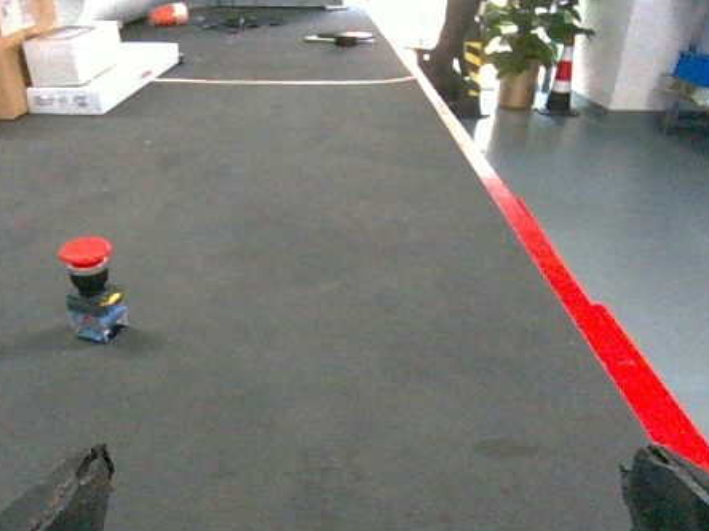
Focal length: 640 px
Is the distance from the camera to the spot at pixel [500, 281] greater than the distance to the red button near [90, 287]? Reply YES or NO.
YES.

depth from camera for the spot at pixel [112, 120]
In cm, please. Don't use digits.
One hundred eleven centimetres.

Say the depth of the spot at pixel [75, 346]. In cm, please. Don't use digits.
Forty-nine centimetres.

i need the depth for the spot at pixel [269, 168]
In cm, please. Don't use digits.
Ninety-two centimetres.

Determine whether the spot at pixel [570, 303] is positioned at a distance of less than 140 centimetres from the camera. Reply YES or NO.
YES.

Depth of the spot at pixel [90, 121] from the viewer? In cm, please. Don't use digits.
One hundred ten centimetres.

